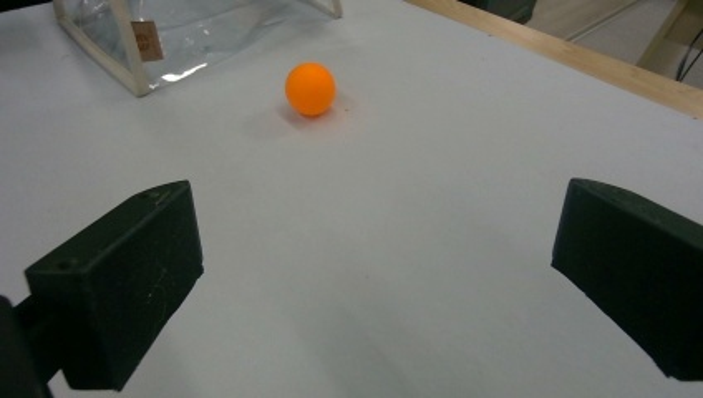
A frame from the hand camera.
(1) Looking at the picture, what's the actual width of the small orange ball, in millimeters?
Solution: The small orange ball is approximately 40 millimeters in width.
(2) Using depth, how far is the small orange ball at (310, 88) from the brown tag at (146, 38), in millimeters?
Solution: The small orange ball and the brown tag sit about 148 millimeters from each other.
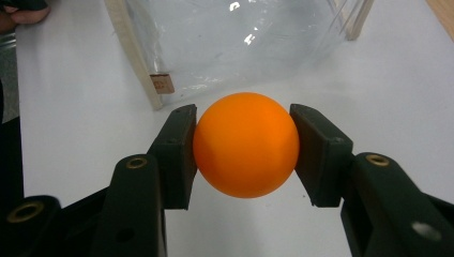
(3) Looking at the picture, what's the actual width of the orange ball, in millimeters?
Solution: The orange ball is approximately 41 millimeters in width.
